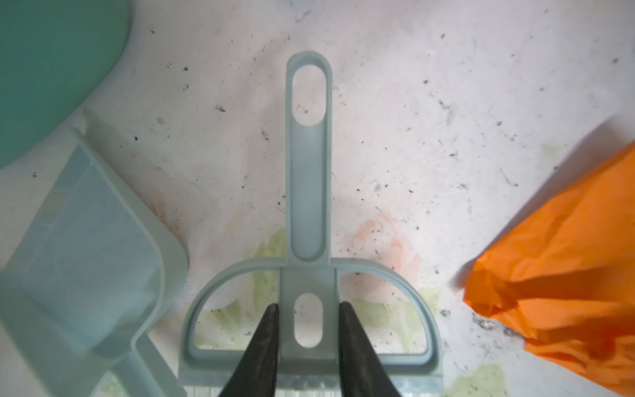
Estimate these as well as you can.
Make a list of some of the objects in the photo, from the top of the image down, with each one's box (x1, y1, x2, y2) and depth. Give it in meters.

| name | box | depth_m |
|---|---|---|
| gray plastic dustpan | [179, 52, 443, 392] | 0.090 |
| gray plastic dustpan | [0, 130, 187, 397] | 0.153 |

